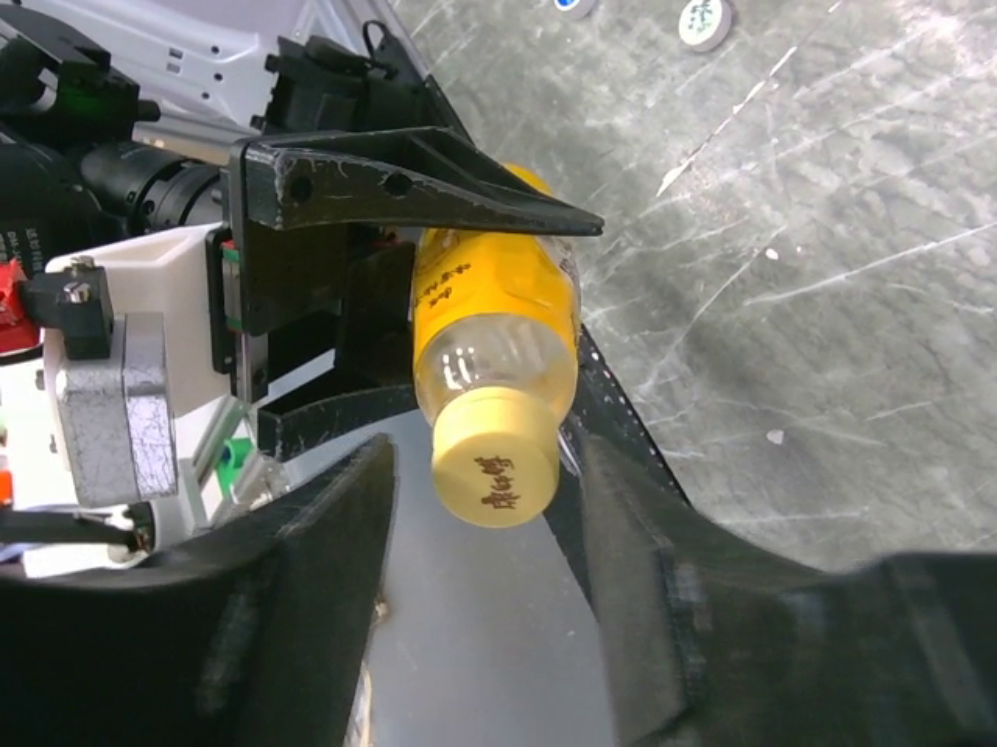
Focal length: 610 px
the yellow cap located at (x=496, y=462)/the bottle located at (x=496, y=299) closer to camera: The yellow cap.
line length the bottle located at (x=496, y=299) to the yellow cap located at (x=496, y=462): 2 inches.
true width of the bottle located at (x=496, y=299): 2 inches.
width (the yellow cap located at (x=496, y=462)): 1 inch.
